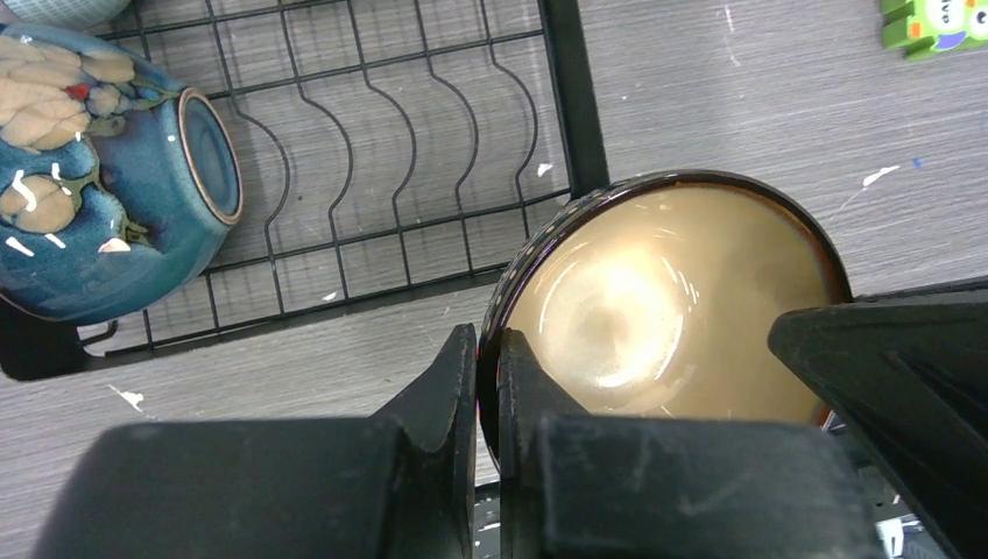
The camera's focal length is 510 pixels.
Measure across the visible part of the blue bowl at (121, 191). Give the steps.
Actual size ≈ 10.4 cm
Edges: (121, 50), (121, 316)
Size in pixels = 316 - 50 = 266 px
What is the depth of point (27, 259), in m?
0.17
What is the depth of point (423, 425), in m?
0.08
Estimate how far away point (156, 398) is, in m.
0.29
